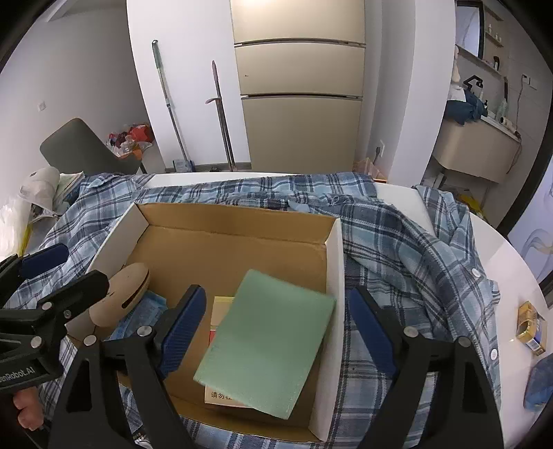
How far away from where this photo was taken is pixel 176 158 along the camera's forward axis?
5.226ft

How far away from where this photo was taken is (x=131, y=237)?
0.708 feet

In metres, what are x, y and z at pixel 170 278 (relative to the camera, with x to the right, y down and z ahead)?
(-0.107, 0.049, 0.195)

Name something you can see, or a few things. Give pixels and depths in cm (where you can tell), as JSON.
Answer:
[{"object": "yellow-and-red card", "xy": [221, 311], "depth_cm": 15.2}, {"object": "table", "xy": [501, 248]}]

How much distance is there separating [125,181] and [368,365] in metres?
0.429

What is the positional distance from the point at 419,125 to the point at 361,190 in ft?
3.057

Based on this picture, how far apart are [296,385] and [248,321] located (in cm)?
5.6

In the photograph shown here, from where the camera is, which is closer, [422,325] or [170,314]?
[170,314]

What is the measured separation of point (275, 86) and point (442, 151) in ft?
3.272

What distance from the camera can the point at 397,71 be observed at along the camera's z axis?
28.93 inches

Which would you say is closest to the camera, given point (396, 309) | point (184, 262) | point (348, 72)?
point (396, 309)

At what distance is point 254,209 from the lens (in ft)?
0.656

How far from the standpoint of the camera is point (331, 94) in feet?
2.400

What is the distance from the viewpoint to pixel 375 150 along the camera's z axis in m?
1.222

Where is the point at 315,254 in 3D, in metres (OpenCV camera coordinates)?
(0.040, 0.023, 0.209)

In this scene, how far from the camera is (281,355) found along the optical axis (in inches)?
4.84

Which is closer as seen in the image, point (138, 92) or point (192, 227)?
point (192, 227)

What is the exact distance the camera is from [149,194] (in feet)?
0.931
